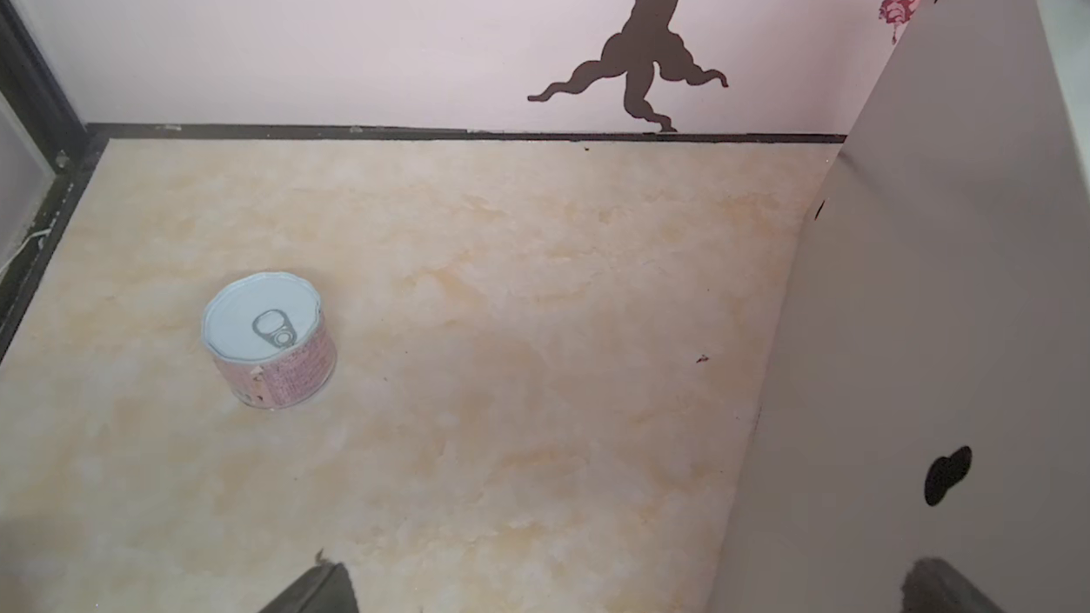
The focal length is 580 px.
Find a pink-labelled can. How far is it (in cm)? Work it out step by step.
Position in the image: (268, 340)
Endpoints: (249, 276), (286, 406)
Apparent size = √((286 - 249)² + (406 - 276)²) = 135 px
Real size ≈ 9.3 cm
Distance = focal length · real size / apparent size = 580 · 9.3 / 135 = 40.0 cm
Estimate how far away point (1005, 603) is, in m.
0.129
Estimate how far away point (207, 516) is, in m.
0.383
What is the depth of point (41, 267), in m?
0.476
